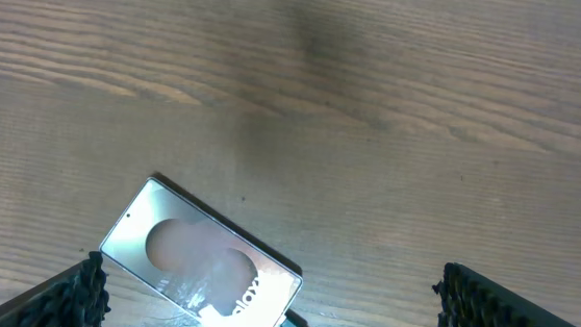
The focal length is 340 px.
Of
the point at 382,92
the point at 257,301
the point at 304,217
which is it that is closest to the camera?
the point at 257,301

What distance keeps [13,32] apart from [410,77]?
15.08 inches

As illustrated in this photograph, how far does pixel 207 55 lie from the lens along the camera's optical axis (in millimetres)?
322

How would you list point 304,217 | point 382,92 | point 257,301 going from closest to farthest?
point 257,301 → point 304,217 → point 382,92

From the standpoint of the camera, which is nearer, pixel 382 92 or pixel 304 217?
pixel 304 217

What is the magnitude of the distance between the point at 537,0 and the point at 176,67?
38.2 centimetres

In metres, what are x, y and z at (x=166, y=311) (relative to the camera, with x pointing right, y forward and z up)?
(-0.107, 0.287, -0.127)

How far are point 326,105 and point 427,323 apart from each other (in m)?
0.218

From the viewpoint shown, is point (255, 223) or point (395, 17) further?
point (395, 17)

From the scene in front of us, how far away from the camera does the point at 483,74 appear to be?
34.4cm

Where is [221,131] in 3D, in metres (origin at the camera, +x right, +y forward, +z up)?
(-0.064, 0.313, 0.029)

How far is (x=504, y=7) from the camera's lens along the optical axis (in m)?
0.357

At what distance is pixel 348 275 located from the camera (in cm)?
30.4

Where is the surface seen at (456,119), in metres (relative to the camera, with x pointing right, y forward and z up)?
(0.163, 0.334, 0.043)

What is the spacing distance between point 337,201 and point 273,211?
0.197ft

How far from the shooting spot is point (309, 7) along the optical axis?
0.338 meters

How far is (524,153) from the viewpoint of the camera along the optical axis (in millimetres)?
335

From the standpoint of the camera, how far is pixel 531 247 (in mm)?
322

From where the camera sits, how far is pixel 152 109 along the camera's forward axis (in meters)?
0.310

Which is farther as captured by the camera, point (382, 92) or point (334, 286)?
point (382, 92)

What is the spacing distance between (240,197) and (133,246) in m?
0.099

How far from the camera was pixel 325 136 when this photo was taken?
0.321 meters

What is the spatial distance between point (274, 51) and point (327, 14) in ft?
0.222
